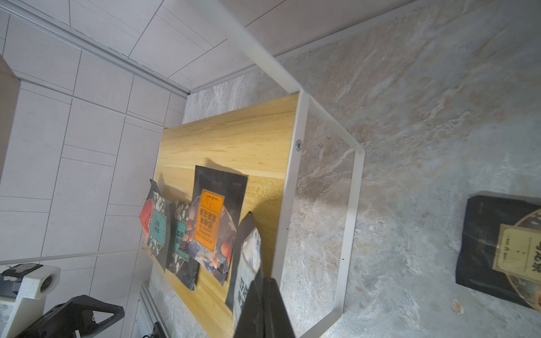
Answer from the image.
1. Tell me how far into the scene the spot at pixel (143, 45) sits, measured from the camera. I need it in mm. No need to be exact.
Around 526 mm.
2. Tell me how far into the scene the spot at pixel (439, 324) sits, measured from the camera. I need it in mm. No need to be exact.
Around 184 mm.
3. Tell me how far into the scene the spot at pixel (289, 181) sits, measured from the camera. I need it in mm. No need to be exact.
Around 136 mm.
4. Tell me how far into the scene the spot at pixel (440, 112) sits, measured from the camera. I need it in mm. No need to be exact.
Around 208 mm.
